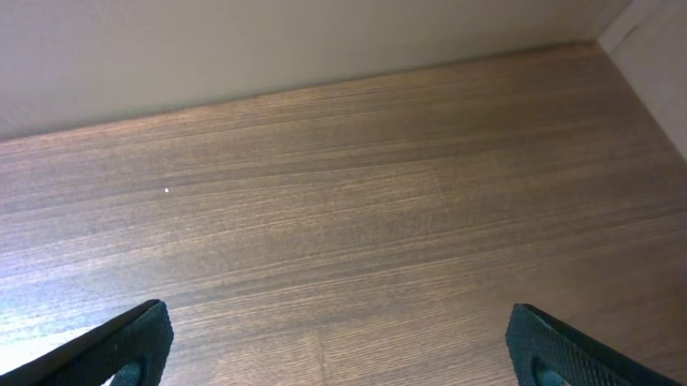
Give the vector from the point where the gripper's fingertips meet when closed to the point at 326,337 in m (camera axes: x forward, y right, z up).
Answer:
(0.231, -0.012, -0.102)

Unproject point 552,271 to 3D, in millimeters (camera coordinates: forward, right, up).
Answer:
(362, 222, -84)

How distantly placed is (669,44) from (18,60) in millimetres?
709

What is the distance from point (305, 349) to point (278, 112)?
271mm

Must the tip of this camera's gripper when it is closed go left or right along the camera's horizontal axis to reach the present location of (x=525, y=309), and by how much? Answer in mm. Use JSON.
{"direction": "right", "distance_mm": 47}

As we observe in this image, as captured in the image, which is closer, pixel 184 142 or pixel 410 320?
pixel 410 320

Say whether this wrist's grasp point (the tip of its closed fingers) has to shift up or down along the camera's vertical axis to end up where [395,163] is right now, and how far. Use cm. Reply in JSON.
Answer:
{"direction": "up", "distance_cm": 6.8}

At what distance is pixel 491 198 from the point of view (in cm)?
39.4

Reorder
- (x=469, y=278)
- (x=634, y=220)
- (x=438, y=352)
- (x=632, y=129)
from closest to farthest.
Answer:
(x=438, y=352), (x=469, y=278), (x=634, y=220), (x=632, y=129)

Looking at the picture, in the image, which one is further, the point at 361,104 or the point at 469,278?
the point at 361,104

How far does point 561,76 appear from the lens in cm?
47.6

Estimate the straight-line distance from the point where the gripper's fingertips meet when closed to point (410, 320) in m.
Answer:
0.27

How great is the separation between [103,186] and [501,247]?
43.8cm

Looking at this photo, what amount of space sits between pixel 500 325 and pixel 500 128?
0.777ft

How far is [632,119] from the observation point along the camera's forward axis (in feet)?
1.48

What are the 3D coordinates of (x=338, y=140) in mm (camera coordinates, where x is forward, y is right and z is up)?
(417, -2, 61)

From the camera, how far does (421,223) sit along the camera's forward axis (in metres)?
0.38

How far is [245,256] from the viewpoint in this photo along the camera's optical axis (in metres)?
0.35

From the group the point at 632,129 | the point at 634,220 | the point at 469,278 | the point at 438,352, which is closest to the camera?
the point at 438,352

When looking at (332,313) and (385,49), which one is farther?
(385,49)

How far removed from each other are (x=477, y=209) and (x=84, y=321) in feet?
1.35

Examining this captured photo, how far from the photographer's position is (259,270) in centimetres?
35.0

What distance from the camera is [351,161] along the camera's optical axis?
407 millimetres

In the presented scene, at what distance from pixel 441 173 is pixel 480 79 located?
160mm

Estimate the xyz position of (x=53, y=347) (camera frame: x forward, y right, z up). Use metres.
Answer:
(0.313, -0.261, -0.142)

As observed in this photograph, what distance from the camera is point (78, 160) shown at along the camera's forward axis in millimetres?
391

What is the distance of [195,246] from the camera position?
35.8 cm
